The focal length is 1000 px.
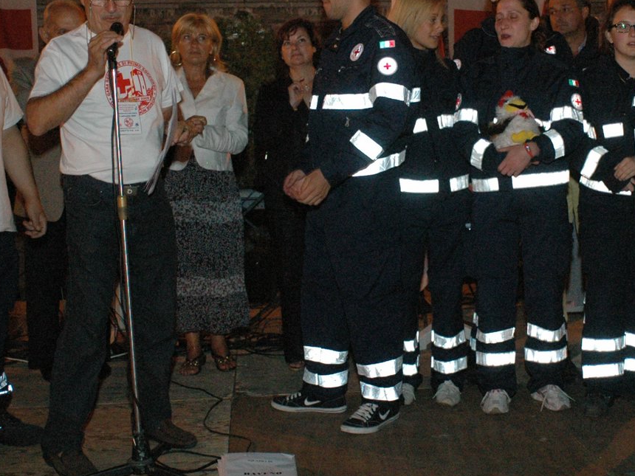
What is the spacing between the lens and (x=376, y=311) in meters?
5.24

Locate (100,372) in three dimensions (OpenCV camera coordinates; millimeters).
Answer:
(-983, 608, 4693)

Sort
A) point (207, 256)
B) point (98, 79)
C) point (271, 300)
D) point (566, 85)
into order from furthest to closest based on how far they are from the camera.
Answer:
point (271, 300) > point (207, 256) > point (566, 85) > point (98, 79)

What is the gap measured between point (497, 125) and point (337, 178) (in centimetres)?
103

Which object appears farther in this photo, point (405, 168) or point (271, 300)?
point (271, 300)

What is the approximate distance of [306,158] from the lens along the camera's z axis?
18.2ft

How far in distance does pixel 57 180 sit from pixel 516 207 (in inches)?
120

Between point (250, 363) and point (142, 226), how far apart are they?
2424 mm

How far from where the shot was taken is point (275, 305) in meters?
9.04

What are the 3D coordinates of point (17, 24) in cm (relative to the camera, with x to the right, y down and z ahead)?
(-334, -238, 1138)

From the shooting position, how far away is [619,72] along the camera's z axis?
556 centimetres

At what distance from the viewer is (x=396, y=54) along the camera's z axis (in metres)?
5.05

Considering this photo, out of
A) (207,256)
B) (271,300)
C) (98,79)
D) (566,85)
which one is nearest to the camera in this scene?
(98,79)

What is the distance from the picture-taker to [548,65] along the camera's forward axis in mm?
5451

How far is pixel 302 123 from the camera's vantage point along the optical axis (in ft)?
21.2

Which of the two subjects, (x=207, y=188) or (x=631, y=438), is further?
(x=207, y=188)

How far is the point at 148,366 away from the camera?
193 inches

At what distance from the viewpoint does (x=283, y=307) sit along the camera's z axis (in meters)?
6.77

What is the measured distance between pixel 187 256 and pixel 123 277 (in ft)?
6.92

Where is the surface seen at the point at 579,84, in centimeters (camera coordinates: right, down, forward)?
(147, -86, 552)

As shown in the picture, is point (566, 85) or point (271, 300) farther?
point (271, 300)

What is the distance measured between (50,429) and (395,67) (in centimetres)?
237

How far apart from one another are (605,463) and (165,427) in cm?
210
